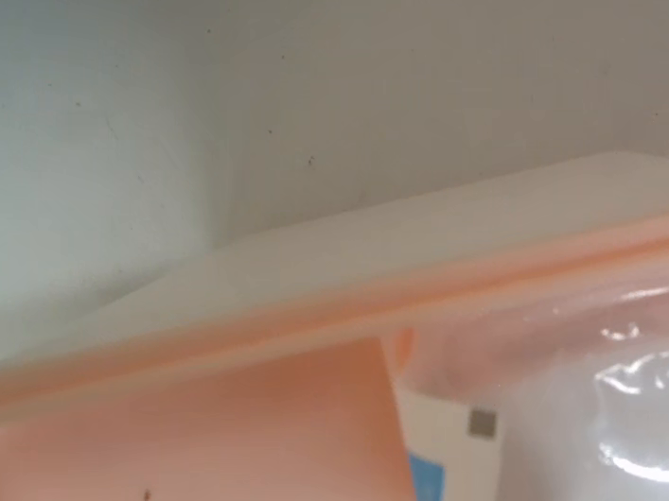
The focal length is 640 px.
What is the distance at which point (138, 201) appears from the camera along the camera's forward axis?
215 millimetres

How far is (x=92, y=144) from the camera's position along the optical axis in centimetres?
21.4

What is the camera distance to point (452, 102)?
189 mm

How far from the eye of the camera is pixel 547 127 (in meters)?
0.184

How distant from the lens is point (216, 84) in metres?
0.203

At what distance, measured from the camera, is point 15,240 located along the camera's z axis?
0.225 meters

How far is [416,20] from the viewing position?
187 mm

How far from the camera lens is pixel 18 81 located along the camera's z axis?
0.215 m
